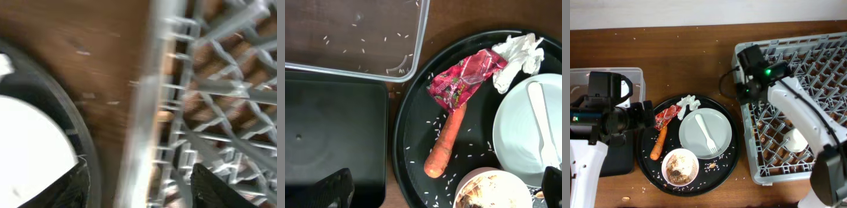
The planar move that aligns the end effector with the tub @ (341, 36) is 0.16 m to the left and 0.04 m up.
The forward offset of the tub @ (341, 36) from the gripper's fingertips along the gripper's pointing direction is 0.24 m.
